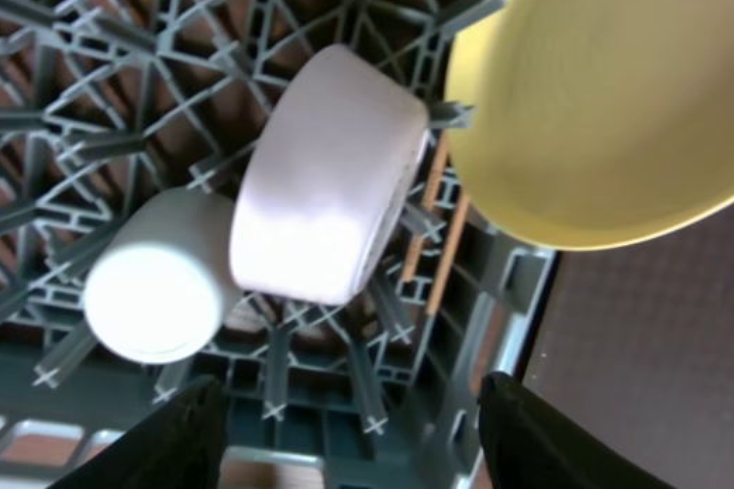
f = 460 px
**What depth would a depth sensor at the camera report for the thin wooden stick at pixel 452,241?**
approximately 29.6 centimetres

**What lateral correction lines the TCP up with the thin wooden stick at pixel 452,241?**
right by 6.9 centimetres

**Do you know how far the fingertips are from the plate at pixel 599,109?**
approximately 17.3 centimetres

**how should the end effector move to reach the white bowl at pixel 321,193, relative to itself**
left by 0.8 centimetres; up by 1.3 centimetres; forward by 8.6 centimetres

